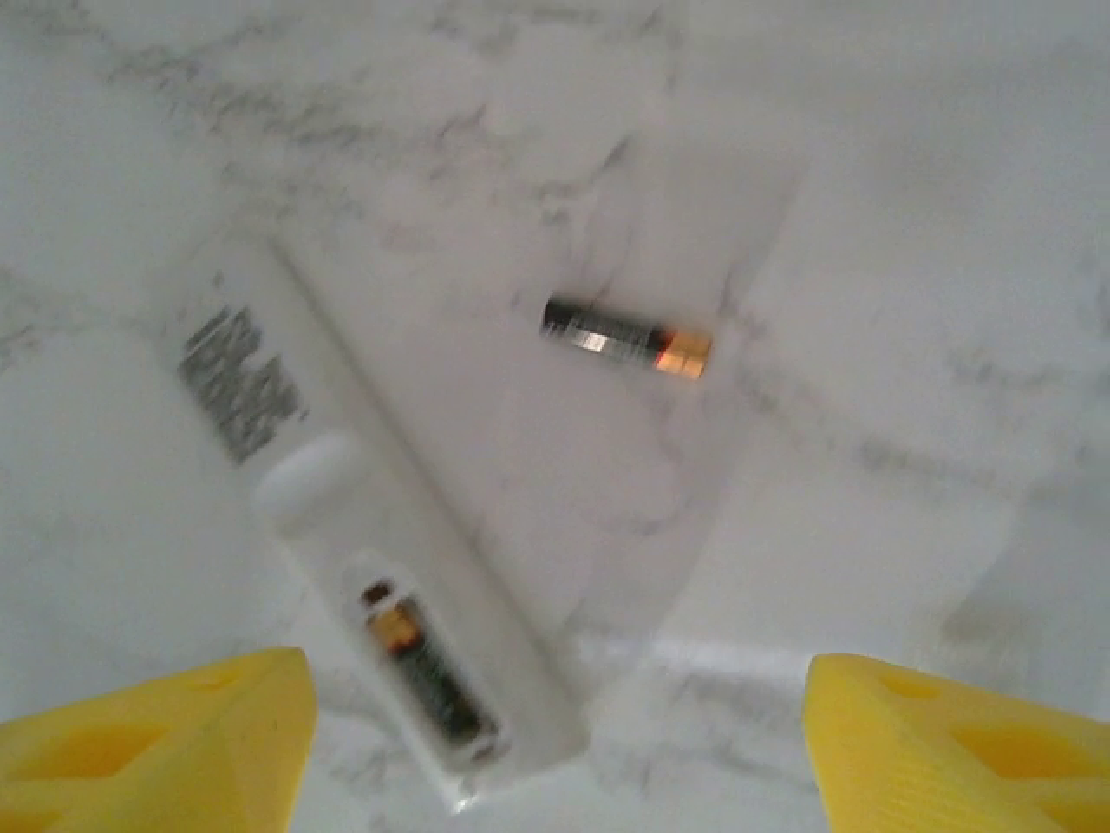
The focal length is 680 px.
Question: Is the battery at (618,337)'s width under 2.5 cm?
Answer: yes

Question: Quick question, how long is the battery at (618,337)? I need it in centimetres.
Answer: I'd put the battery at (618,337) at 4.2 cm.

Question: What is the depth value of the battery at (618,337)? I need it in centimetres.
Answer: 17.1 cm, roughly.

